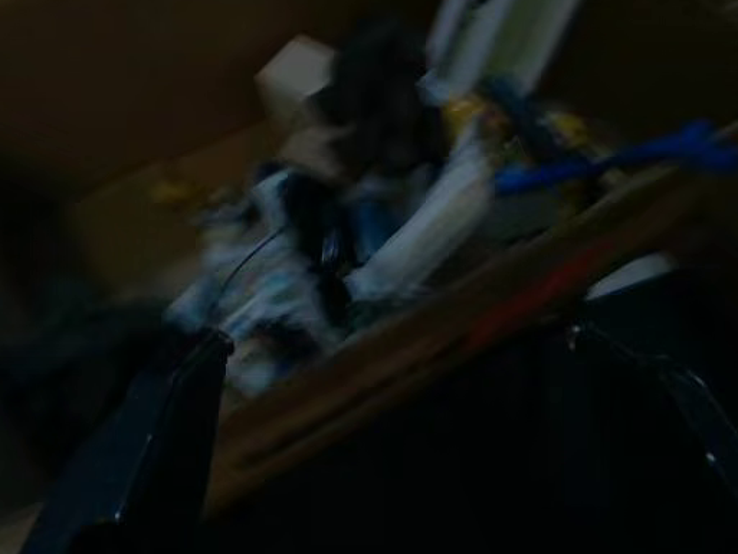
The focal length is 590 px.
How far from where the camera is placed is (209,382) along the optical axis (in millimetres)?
96

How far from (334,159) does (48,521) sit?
1.182 ft

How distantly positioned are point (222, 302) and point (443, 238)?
0.546 feet

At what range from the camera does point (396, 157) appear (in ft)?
1.242

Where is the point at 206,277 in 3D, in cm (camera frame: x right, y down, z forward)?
(-11.5, 0.0, 41.8)

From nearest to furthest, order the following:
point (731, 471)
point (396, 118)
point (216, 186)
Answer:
point (731, 471) < point (396, 118) < point (216, 186)

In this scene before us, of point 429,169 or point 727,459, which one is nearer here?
point 727,459

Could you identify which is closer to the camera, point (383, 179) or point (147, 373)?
point (147, 373)

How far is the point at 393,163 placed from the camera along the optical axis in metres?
0.382

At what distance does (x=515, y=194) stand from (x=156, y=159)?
0.297 m

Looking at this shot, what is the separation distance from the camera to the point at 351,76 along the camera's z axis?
40.1 centimetres

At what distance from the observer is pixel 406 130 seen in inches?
14.54

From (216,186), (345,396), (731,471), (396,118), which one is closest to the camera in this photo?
(731,471)

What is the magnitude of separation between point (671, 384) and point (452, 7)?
1.461 feet

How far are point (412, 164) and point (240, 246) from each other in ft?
0.471

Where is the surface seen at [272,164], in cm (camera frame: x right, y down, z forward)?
(-7.5, -8.8, 46.0)

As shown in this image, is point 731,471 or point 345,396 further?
point 345,396

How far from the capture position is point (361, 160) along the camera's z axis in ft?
1.303

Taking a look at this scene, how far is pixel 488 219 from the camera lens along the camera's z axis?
14.06 inches

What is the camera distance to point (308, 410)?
28.1cm

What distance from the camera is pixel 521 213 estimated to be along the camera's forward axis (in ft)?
1.151

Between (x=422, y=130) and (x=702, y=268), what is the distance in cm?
70.5

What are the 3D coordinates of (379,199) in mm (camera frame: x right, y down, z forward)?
(7, -52, 399)
